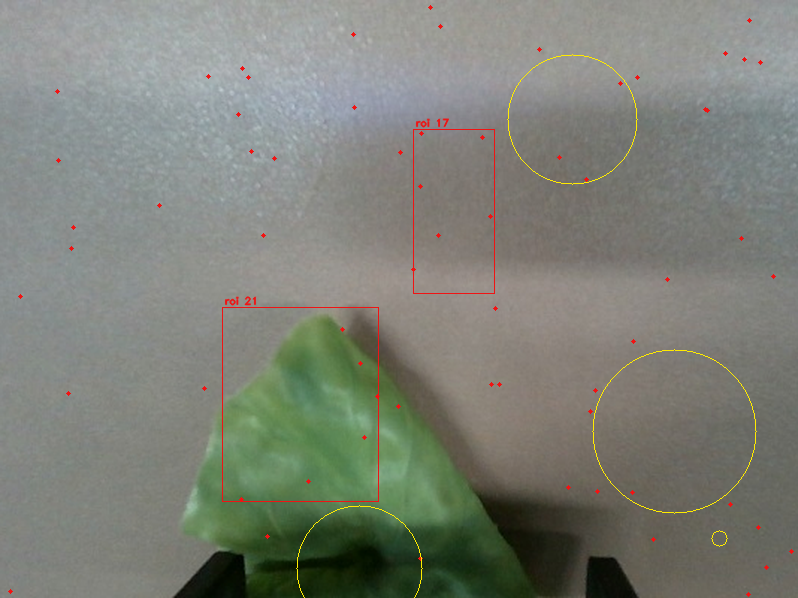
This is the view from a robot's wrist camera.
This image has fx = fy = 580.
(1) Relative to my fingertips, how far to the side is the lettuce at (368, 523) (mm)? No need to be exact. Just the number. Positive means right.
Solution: -9
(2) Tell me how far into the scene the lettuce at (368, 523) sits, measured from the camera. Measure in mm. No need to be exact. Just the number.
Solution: 131
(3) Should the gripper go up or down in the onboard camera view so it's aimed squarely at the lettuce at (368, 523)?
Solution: up
